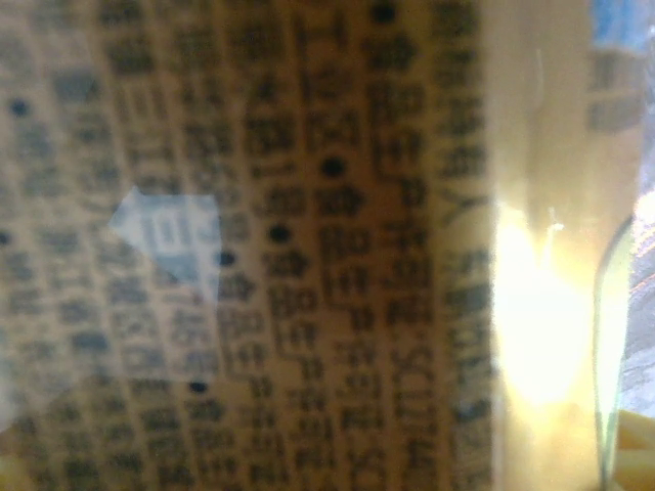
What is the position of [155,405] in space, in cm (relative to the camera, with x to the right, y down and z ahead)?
(-1.8, 1.6, 4.0)

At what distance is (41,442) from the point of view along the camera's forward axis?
0.041 m

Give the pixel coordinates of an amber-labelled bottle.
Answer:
[307,257]

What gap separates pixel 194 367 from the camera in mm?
39

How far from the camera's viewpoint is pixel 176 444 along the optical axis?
0.041 metres

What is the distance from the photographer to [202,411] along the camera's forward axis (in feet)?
0.132

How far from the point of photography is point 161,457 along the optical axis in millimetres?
41

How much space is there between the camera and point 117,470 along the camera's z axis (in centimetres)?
4.1

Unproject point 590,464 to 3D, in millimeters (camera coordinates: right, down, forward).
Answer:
(28, 24, 43)

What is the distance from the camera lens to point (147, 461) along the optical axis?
0.041 metres

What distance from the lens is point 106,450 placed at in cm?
4.1
